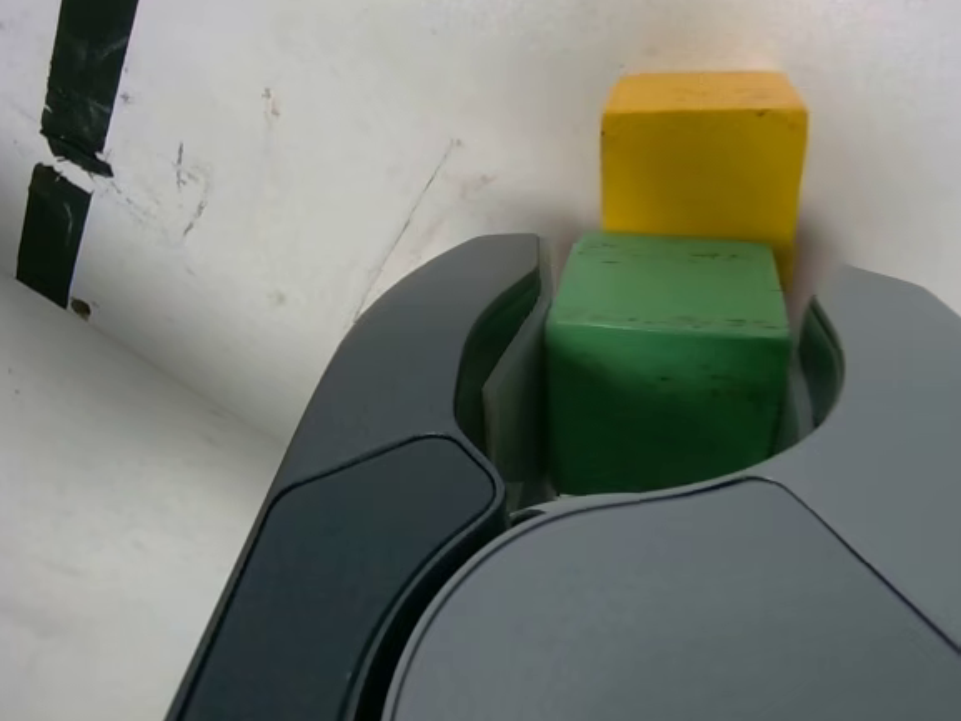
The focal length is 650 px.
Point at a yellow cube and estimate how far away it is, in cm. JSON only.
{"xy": [702, 149], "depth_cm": 12.6}
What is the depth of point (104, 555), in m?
0.32
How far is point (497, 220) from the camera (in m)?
0.19
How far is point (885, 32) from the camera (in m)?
0.14
